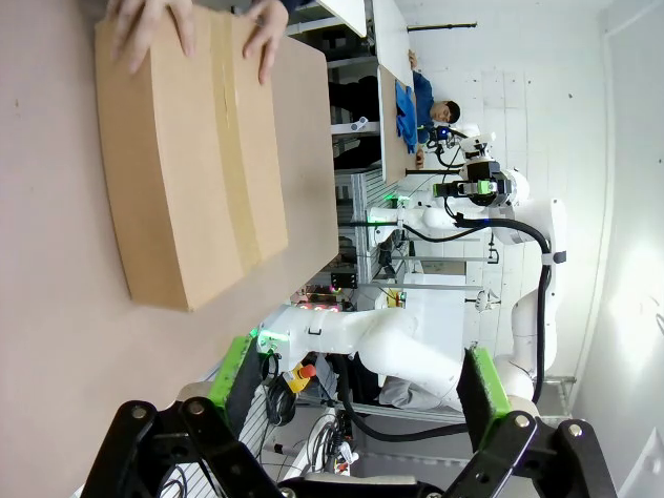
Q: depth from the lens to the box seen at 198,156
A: That's 0.41m.
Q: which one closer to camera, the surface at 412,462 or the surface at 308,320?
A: Going with the surface at 308,320.
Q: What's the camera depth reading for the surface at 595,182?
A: That's 2.71m.
